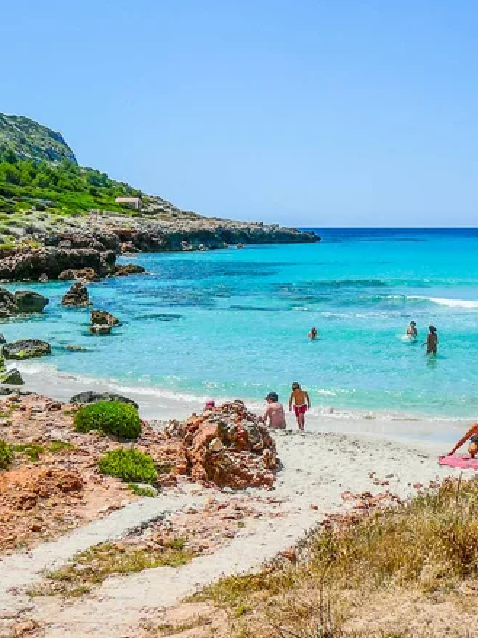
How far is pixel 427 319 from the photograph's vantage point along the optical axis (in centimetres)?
4124

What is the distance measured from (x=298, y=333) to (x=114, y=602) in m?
28.1

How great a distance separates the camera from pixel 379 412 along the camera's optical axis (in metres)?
20.2

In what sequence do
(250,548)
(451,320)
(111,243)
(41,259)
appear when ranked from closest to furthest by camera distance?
1. (250,548)
2. (451,320)
3. (41,259)
4. (111,243)

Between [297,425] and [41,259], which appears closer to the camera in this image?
[297,425]

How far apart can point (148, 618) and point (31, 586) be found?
5.89 ft

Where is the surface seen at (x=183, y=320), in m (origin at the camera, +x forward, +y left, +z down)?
(39.43, 3.49, 0.09)

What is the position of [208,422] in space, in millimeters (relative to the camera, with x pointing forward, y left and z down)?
(13729, 669, 2256)

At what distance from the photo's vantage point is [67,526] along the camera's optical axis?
971 centimetres

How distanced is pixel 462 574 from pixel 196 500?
5.97m

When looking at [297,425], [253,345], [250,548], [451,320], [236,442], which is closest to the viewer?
[250,548]

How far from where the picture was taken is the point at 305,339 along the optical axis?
108 feet

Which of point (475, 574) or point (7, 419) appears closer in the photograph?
point (475, 574)

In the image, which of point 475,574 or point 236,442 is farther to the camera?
point 236,442

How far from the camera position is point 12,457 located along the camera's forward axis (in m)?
12.0

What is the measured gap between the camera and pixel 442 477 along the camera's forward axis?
44.1 ft

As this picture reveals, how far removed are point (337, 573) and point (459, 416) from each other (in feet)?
46.8

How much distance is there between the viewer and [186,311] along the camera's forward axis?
4316cm

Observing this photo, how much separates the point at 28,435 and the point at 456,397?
14.4 metres

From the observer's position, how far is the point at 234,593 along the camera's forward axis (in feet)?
22.4

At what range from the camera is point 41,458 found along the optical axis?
1246cm

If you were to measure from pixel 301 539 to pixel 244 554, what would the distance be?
93 centimetres

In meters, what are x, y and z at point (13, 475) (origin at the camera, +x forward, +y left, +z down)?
(11.16, 4.02, 2.80)
